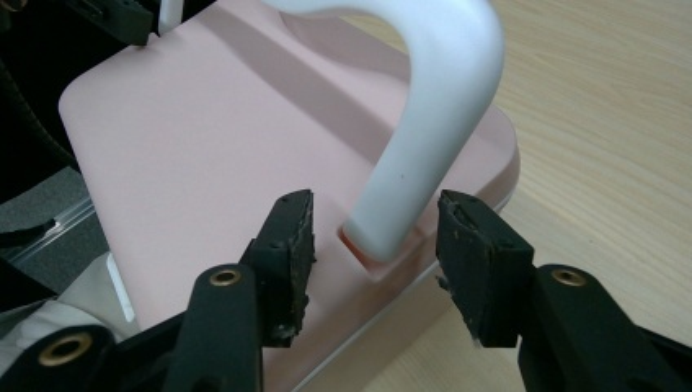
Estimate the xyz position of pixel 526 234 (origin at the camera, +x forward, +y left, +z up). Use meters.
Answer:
(0.257, -0.131, -0.028)

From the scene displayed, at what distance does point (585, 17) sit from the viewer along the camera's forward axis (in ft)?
1.170

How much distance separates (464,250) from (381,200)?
2.4cm

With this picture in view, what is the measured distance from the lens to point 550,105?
0.311 meters

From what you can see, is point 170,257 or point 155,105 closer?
point 170,257

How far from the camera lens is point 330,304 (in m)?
0.101

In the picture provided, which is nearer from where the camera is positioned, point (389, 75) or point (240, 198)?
point (240, 198)

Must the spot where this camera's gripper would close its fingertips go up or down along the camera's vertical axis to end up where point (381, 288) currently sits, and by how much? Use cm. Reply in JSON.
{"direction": "down", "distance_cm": 2.2}

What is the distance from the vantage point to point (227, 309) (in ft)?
0.199

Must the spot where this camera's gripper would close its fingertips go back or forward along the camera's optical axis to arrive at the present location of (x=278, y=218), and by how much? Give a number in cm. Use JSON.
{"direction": "back", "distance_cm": 2.6}

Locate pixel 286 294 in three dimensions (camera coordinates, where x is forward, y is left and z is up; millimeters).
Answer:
(75, 12, -21)

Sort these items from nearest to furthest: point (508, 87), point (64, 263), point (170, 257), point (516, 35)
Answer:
point (170, 257), point (508, 87), point (516, 35), point (64, 263)

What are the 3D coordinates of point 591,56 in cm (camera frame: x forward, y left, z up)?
(33.0, -23.0, 13.1)

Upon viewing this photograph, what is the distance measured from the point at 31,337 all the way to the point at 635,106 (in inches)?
22.96

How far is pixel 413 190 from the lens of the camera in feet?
0.286

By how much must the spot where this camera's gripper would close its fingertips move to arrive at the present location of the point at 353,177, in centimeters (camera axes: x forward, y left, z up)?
(2.8, 0.6, 1.4)

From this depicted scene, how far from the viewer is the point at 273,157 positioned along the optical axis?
0.518ft

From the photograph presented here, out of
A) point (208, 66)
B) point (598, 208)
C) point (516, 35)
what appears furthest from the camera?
point (516, 35)

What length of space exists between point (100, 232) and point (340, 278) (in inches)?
51.81

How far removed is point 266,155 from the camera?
15.9cm

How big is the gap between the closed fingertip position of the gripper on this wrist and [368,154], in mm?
44

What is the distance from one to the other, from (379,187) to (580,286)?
4.8cm

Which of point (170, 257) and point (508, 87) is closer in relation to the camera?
point (170, 257)

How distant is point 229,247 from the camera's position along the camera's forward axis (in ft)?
0.408

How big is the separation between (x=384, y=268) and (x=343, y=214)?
26 mm

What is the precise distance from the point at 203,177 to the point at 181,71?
3.07 inches

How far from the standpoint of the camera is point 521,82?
1.084 ft
